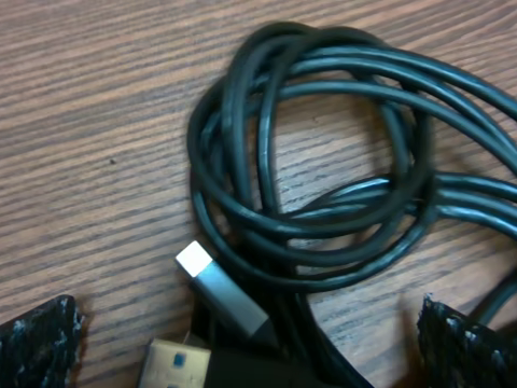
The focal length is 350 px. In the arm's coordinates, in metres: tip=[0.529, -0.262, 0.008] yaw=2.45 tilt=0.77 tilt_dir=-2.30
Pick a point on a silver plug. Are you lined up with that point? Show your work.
Silver plug: at (220, 285)
Where the gripper would land if lowered straight down: (251, 318)
Gap right in the picture ≈ -0.008 m
Gap up in the picture ≈ 0.009 m
Picture right, in the arm's axes = (cos(yaw), sin(yaw)) = (cos(2.45), sin(2.45)) = (-0.770, 0.638)
Picture up, in the arm's axes = (-sin(yaw), cos(yaw)) = (-0.638, -0.770)
Move = gap right · picture right + gap up · picture up = -0.008 · (-0.770, 0.638) + 0.009 · (-0.638, -0.770) = (0.000, -0.012) m
New position = tip + move = (0.529, -0.262) + (0.000, -0.012) = (0.529, -0.274) m
Length of the move = √(0.000² + (-0.012)²) = 0.012 m
Lined up (within 0.02 m)? 0.012 < 0.02, so yes
